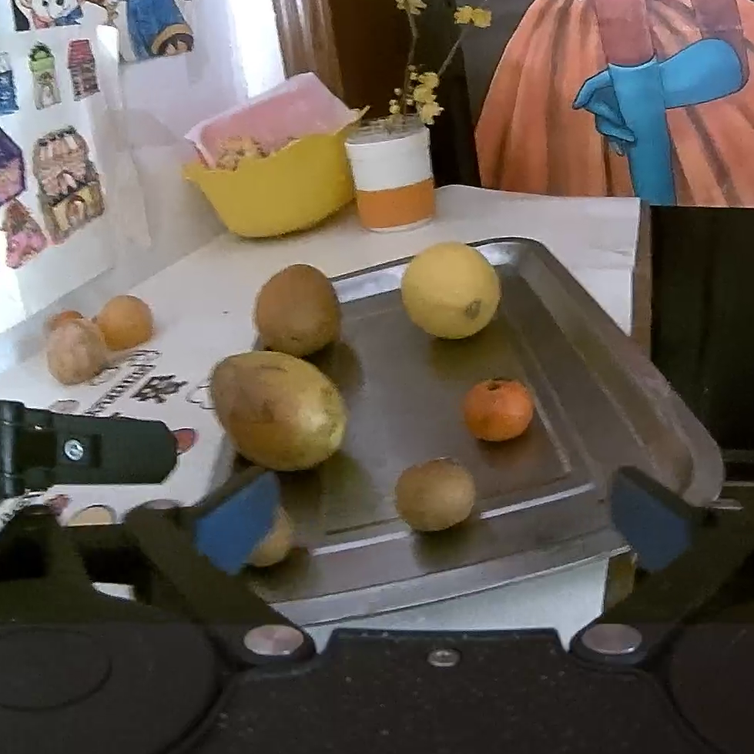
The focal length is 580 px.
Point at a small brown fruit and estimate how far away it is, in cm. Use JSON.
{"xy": [435, 494], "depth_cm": 20.2}
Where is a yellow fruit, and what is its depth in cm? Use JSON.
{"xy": [452, 289], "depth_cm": 31.5}
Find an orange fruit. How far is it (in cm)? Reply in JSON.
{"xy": [499, 407], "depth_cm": 24.4}
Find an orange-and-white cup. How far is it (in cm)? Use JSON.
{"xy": [392, 171], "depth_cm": 54.0}
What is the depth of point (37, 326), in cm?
44.0
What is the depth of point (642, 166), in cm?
79.9
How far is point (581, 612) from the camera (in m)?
0.170
